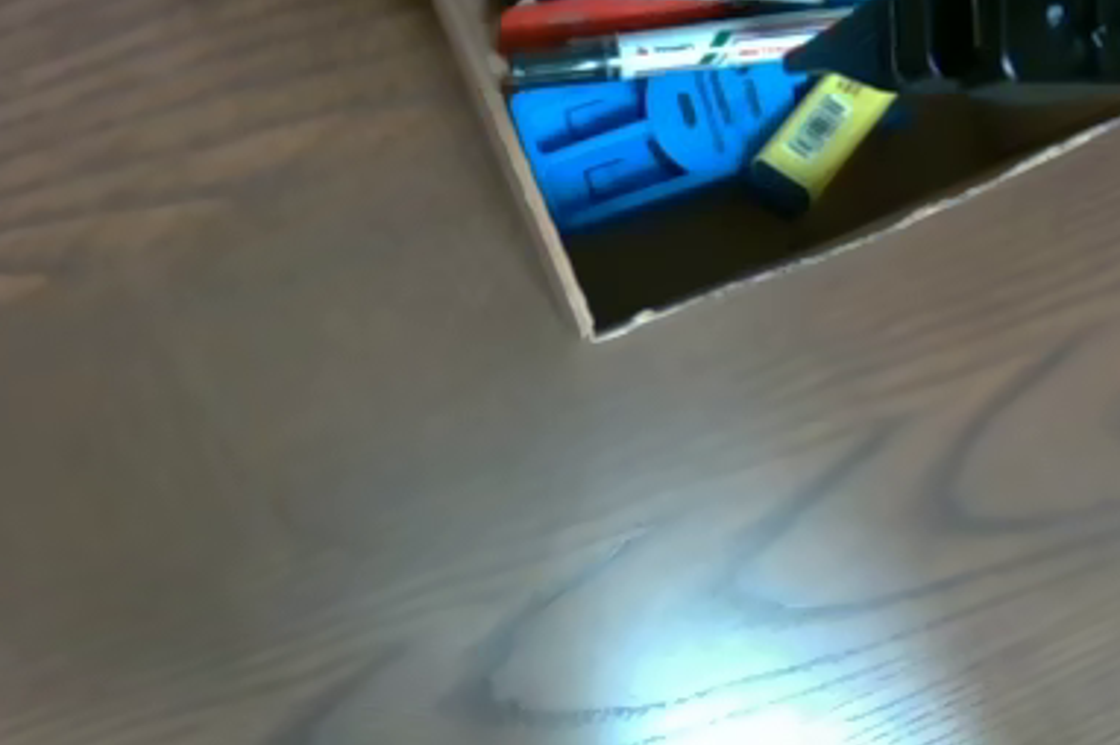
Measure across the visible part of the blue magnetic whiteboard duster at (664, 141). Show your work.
Physical span ≈ 4.2 cm
Edges: (657, 77), (672, 199)
Span in the image = √((672 − 657)² + (199 − 77)²) = 123 px
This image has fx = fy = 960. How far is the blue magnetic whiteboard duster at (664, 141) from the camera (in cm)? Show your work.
Depth = focal length × physical span / span in the image = 960 × 4.2 / 123 = 32.8 cm
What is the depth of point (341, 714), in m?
0.39
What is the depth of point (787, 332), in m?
0.38
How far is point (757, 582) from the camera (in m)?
0.40
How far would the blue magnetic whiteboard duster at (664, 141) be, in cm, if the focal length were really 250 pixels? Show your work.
Depth = focal length × physical span / span in the image = 250 × 4.2 / 123 = 8.5 cm
